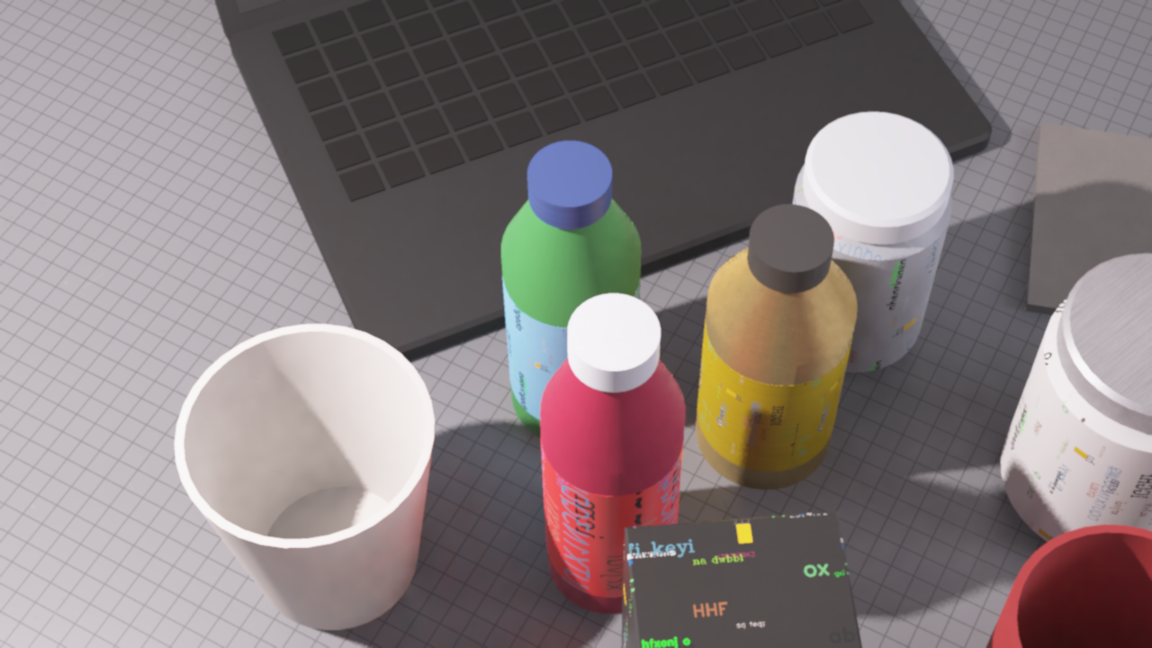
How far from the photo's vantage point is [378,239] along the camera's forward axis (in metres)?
0.792

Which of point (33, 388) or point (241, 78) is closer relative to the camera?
point (33, 388)

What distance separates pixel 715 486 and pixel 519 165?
17.9 cm

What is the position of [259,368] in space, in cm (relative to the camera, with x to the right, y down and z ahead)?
(-11.7, 1.6, 66.9)

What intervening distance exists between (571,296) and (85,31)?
1.142 feet

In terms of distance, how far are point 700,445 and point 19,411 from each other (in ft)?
0.935

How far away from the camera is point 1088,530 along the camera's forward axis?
1.981 feet

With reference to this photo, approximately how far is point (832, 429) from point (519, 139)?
203mm

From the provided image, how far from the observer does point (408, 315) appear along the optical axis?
2.525ft

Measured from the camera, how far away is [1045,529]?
0.709 m

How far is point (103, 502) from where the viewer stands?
734 millimetres

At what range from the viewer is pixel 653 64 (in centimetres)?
84.8

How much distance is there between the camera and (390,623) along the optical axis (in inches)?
27.69

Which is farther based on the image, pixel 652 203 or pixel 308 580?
pixel 652 203

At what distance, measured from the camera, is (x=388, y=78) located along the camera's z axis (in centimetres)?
84.3

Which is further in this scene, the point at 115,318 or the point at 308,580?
the point at 115,318

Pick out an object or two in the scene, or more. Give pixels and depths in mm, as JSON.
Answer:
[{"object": "cup", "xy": [313, 468], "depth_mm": 721}]

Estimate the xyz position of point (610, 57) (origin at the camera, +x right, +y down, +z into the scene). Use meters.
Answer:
(0.016, -0.125, 0.849)
